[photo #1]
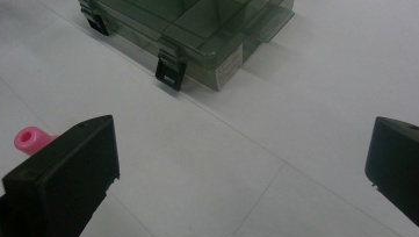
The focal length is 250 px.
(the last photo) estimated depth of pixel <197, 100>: 0.214 metres
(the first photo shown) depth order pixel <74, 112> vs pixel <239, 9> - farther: pixel <74, 112>
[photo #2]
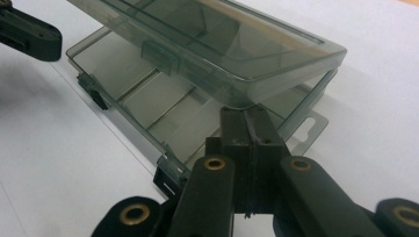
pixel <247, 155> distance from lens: 0.077 metres
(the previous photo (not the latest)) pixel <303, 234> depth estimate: 0.154 metres
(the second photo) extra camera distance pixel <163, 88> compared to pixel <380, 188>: 0.045 metres
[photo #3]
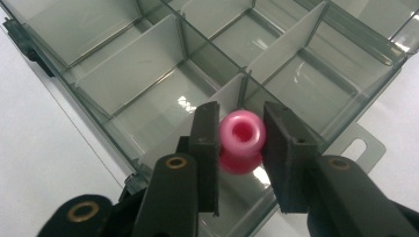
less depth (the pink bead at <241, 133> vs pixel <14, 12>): the pink bead at <241, 133>
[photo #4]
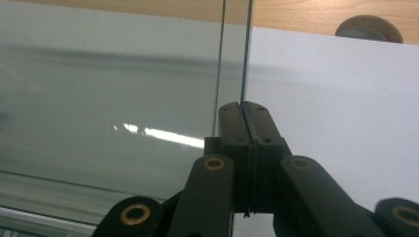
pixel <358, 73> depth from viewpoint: 0.166 metres
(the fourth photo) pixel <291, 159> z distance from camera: 0.073 metres
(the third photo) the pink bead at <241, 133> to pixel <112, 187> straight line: 0.088 metres
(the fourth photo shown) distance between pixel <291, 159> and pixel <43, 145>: 0.175 metres
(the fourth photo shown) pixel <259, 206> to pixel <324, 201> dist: 0.025 metres
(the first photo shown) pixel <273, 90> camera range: 0.208 metres
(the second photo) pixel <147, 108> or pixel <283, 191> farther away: pixel <147, 108>
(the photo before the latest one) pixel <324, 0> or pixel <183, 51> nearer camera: pixel <324, 0>
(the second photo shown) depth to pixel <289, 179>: 0.065 metres
